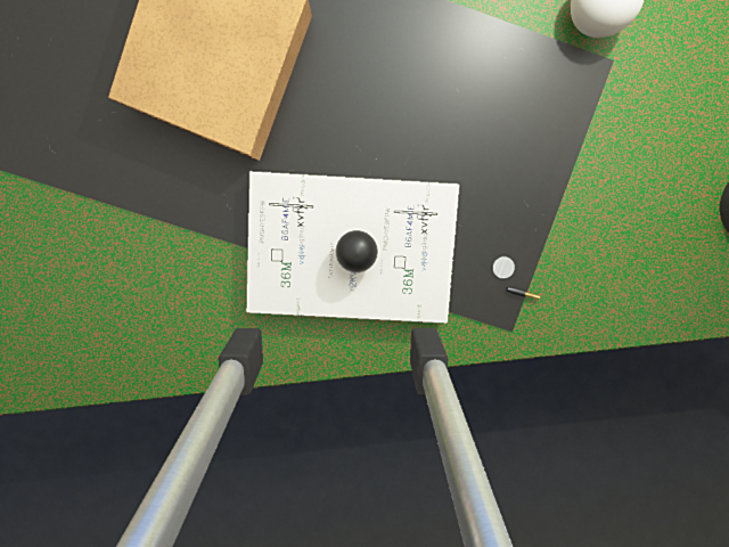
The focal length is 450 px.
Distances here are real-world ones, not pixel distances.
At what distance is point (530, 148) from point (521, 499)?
1.291 ft

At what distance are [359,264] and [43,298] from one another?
0.359 m

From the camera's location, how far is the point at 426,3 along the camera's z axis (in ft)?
1.536

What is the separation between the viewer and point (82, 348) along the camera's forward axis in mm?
513

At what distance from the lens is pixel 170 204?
0.491 meters

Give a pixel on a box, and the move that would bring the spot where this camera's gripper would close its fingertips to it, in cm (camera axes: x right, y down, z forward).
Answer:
[212, 65], offset (-13.4, -22.2, 26.9)

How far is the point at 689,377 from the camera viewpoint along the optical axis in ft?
2.577

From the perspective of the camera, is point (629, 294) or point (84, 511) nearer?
point (629, 294)

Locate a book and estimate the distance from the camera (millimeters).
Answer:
[311, 234], 474 millimeters

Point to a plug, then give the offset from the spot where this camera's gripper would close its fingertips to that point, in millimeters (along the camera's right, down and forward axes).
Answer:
(521, 292), offset (184, -5, 344)

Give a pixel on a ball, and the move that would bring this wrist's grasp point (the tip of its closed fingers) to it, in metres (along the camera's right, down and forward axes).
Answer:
(357,251), offset (0.003, -0.047, 0.274)

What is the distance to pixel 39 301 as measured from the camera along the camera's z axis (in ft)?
1.656

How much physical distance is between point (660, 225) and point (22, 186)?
2.291 feet

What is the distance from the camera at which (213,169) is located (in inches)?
19.16

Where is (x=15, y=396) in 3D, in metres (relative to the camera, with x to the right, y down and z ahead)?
(-0.399, 0.140, 0.519)

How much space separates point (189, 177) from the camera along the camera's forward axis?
48.7 cm

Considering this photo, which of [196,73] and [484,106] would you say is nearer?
[196,73]

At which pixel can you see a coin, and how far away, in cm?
(504,267), 50.5 cm

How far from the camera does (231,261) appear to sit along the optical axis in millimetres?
503

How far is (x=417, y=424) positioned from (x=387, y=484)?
0.527 feet

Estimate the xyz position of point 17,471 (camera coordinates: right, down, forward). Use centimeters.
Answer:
(-53.9, 30.7, 70.7)

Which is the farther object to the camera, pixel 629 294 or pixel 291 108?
pixel 629 294
